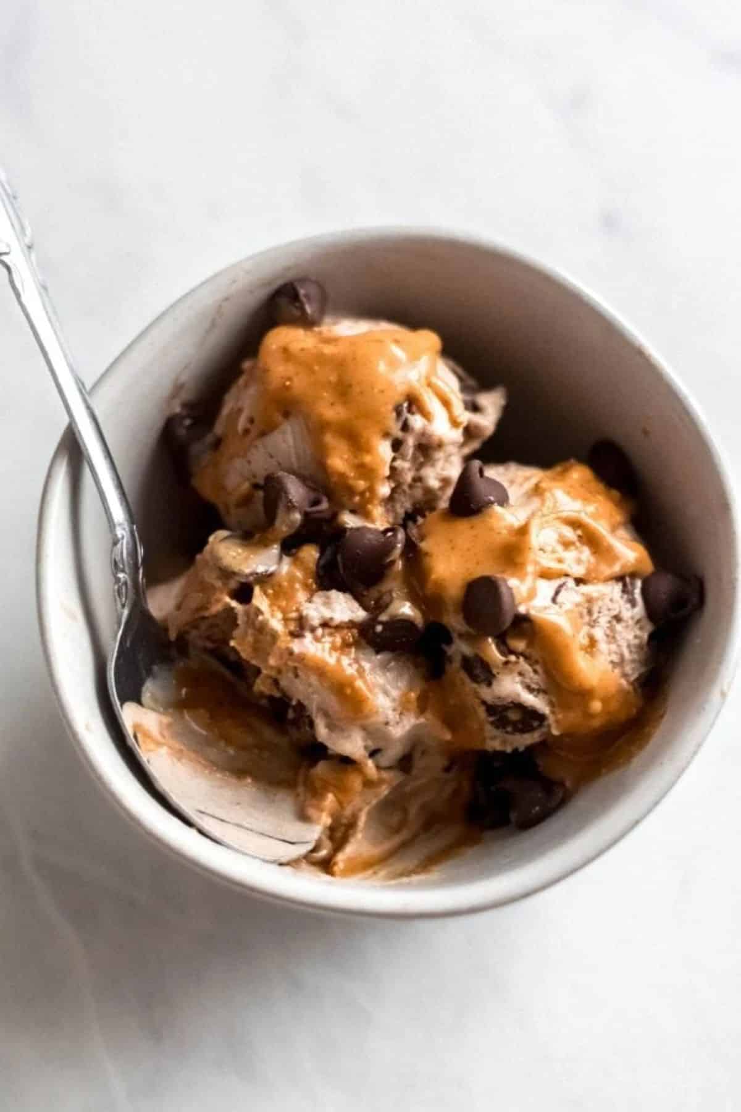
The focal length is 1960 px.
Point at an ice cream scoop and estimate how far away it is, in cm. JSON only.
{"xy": [347, 422], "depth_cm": 32.0}
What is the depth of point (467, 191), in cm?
37.9
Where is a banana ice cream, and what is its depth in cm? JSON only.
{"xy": [410, 595], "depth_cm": 32.2}
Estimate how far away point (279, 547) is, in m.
0.323
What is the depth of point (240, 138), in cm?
37.9
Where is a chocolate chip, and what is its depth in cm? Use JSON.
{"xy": [188, 438], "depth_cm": 33.6}
